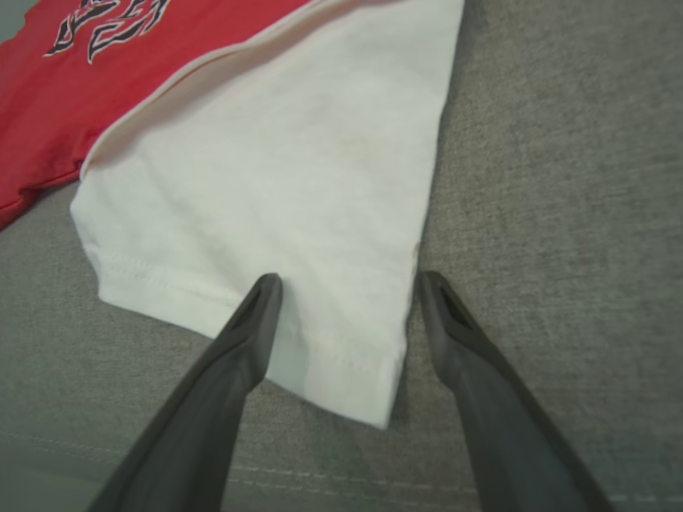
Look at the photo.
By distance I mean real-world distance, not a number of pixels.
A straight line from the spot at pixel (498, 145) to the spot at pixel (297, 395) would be 10 cm long.
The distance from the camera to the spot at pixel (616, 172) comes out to 8 cm.
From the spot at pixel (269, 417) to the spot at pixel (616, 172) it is 12 cm.
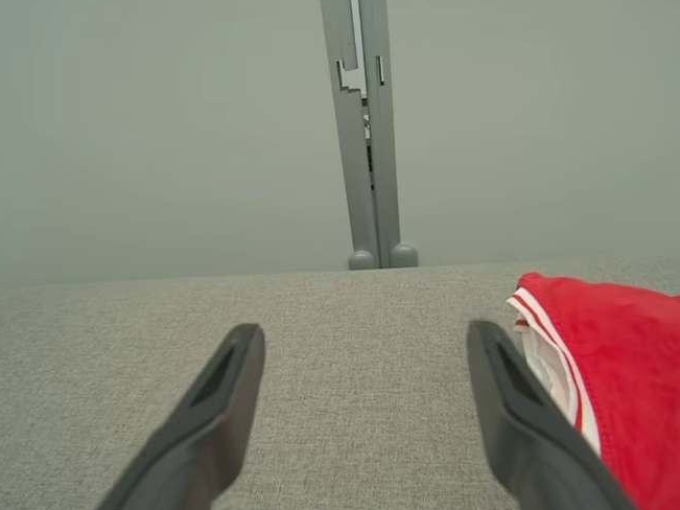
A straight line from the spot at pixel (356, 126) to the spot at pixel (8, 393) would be 48 cm long.
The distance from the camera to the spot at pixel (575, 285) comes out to 28 cm.
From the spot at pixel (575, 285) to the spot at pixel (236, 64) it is 50 cm.
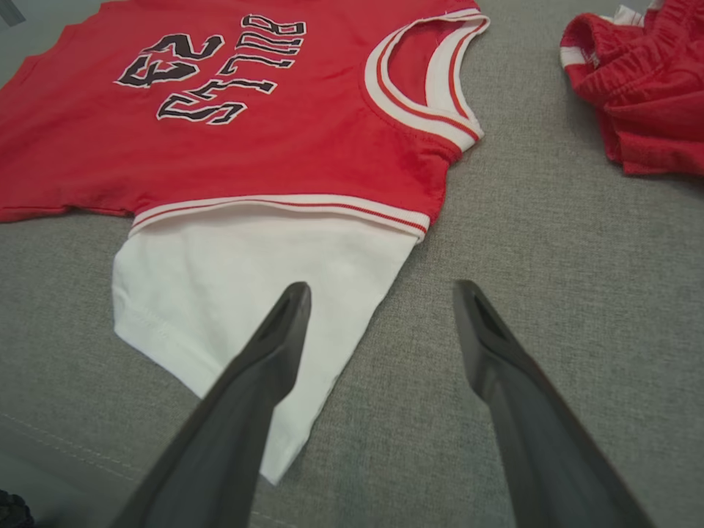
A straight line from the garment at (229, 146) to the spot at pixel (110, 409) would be 16 cm long.
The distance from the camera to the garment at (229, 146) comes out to 23 cm.
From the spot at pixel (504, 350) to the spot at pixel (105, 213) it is 23 cm.
